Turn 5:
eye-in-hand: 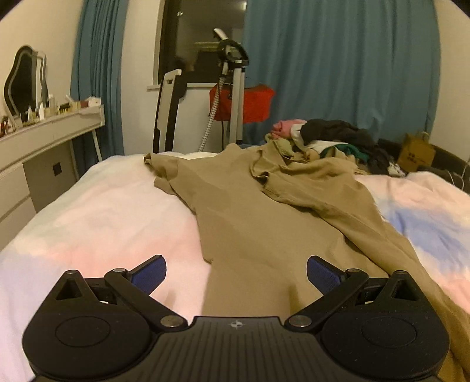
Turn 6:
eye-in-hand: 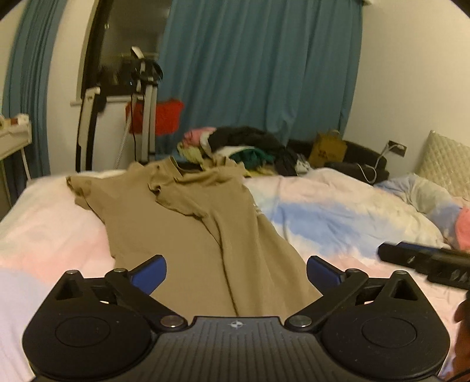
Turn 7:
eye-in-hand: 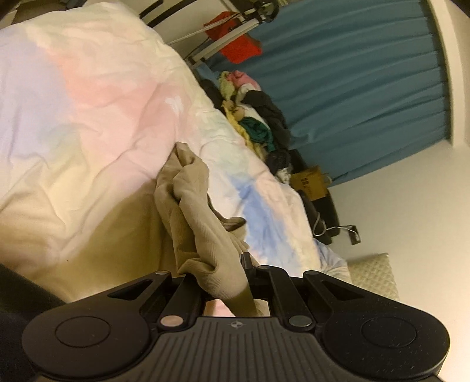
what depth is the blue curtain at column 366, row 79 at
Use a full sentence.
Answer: The distance between the lens and the blue curtain at column 366, row 79 is 134.6cm.
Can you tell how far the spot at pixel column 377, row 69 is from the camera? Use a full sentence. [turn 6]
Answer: The z-distance from the camera to the spot at pixel column 377, row 69 is 145.5cm.
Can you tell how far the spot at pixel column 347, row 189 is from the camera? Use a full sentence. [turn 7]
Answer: In camera coordinates, the spot at pixel column 347, row 189 has a depth of 213.2cm.
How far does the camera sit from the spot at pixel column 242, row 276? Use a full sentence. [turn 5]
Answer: From the look of it, the spot at pixel column 242, row 276 is 23.2cm from the camera.
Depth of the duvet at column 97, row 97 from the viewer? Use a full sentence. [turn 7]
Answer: The duvet at column 97, row 97 appears at a camera distance of 27.1cm.
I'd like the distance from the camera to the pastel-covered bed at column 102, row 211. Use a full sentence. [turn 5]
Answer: Relative to the camera, the pastel-covered bed at column 102, row 211 sits at a depth of 31.0cm.
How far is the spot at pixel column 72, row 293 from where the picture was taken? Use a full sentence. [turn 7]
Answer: Along the camera's viewing axis, the spot at pixel column 72, row 293 is 17.0cm out.
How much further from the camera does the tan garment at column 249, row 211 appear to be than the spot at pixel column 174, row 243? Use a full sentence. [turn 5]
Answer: The tan garment at column 249, row 211 sits deeper in the scene than the spot at pixel column 174, row 243, by 4.4cm.
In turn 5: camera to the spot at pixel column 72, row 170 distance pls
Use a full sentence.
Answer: The distance between the lens and the spot at pixel column 72, row 170 is 150.7cm.
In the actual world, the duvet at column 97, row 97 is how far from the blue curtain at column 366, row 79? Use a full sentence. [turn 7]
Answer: The real-world distance between the duvet at column 97, row 97 and the blue curtain at column 366, row 79 is approximately 188.3cm.
